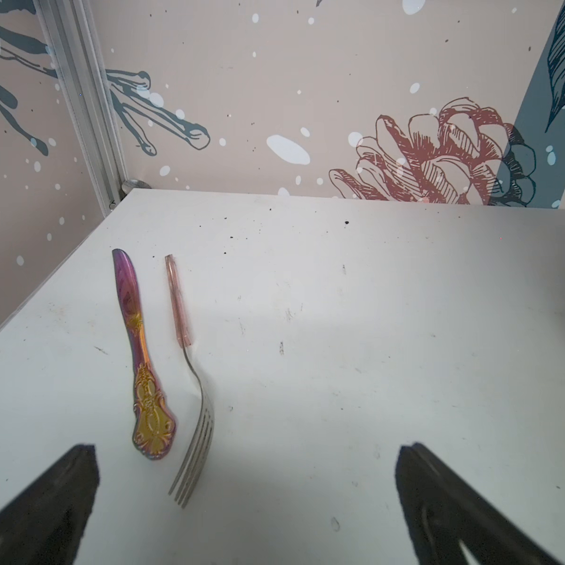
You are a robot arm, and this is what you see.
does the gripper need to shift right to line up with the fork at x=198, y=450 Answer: no
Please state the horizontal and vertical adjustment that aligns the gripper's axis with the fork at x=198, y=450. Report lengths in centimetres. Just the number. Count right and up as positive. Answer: -3, -9
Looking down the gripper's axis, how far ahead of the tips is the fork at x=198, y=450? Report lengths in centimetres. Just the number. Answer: 7
